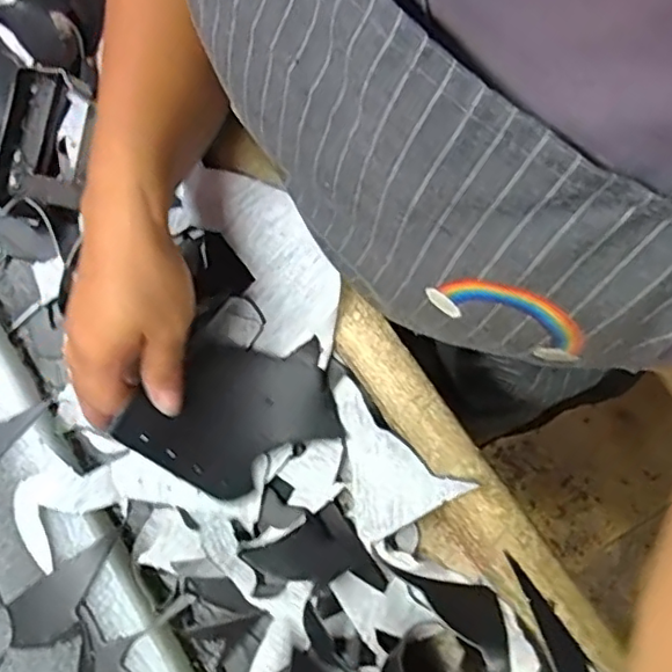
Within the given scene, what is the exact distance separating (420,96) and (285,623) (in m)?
0.353

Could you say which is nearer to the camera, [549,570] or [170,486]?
[549,570]

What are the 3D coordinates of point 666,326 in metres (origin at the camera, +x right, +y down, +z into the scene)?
(0.115, -0.003, 0.232)

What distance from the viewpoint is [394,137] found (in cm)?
22.3

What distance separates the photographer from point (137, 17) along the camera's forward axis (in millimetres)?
373

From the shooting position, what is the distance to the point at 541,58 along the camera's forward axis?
20.0 centimetres

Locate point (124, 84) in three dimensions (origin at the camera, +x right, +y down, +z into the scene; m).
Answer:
(-0.118, -0.140, 0.371)

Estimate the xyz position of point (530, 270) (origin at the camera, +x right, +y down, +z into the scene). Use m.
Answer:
(0.067, -0.023, 0.229)

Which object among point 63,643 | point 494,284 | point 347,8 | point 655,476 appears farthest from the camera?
point 655,476

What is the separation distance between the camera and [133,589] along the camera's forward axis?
0.426 meters

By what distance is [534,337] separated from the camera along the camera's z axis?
25.9 centimetres

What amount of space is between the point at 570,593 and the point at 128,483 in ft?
0.931

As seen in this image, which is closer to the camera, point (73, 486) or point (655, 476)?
point (73, 486)

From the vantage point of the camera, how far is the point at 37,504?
42.9 cm

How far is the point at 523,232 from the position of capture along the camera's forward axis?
8.74 inches

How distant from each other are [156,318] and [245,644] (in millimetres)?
233

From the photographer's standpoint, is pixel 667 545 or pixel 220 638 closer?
pixel 667 545

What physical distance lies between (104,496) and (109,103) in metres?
0.246

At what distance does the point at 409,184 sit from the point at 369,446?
0.234 m

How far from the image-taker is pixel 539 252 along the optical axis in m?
0.223

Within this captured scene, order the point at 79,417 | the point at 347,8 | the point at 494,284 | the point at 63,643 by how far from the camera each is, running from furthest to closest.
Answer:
1. the point at 79,417
2. the point at 63,643
3. the point at 494,284
4. the point at 347,8

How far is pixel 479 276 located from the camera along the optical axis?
0.796 feet

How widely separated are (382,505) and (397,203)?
238mm
